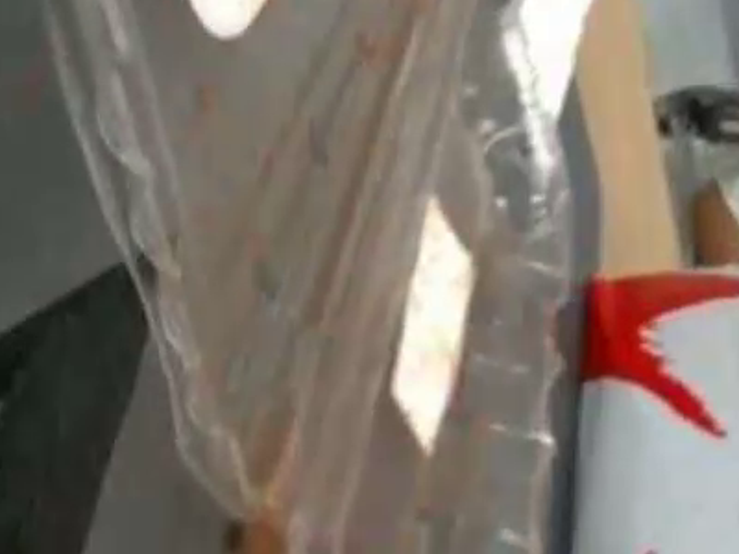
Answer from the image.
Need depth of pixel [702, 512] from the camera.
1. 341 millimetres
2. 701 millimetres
1.
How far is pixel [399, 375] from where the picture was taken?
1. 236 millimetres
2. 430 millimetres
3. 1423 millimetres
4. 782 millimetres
1.
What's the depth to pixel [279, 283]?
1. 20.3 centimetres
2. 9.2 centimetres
1.
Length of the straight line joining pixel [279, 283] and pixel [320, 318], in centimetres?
1.7 centimetres
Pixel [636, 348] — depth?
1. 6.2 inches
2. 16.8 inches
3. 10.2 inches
2.
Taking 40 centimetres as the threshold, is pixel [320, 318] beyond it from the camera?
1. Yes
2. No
2.
